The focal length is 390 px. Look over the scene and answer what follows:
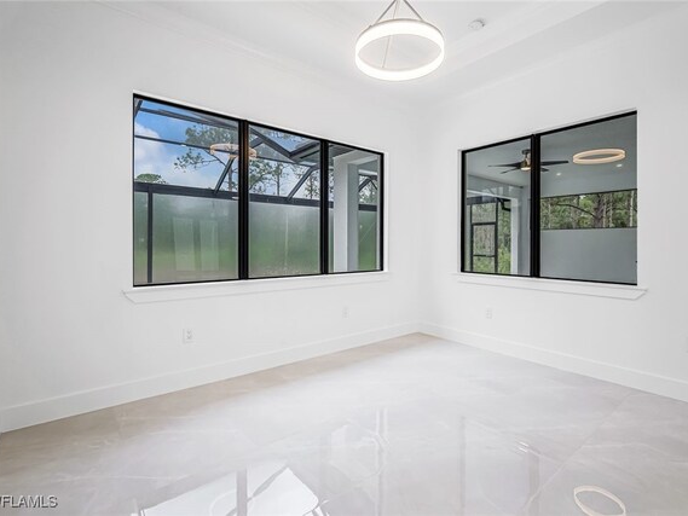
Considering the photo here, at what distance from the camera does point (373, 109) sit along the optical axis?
4734mm

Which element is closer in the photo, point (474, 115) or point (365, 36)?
point (365, 36)

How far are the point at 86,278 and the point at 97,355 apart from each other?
1.88ft

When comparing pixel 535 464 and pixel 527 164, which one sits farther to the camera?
pixel 527 164

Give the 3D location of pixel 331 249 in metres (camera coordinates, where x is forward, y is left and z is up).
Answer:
(4.46, 0.13, 0.10)

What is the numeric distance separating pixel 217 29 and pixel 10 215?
2128mm

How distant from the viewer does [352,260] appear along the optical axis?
473cm

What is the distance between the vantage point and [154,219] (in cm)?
324

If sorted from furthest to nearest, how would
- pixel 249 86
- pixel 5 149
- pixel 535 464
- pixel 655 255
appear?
pixel 249 86
pixel 655 255
pixel 5 149
pixel 535 464

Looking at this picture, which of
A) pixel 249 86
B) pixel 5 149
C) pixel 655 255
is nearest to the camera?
pixel 5 149

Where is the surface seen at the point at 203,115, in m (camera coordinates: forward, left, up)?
(3.50, 1.24, 1.27)

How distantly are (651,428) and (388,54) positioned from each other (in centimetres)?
391

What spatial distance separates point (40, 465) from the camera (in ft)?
7.17

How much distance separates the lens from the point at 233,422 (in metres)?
2.68

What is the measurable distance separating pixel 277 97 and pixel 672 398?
14.3 feet

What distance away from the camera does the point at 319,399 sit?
3.06 m

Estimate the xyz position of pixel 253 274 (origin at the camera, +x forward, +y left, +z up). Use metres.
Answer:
(3.80, 0.88, -0.16)

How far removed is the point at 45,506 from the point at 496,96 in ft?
16.2

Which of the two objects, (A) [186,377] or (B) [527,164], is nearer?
(A) [186,377]

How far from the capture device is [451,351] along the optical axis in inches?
171

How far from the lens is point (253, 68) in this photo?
370 centimetres

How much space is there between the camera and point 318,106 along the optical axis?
4.20 meters

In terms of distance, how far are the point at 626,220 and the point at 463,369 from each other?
79.2 inches
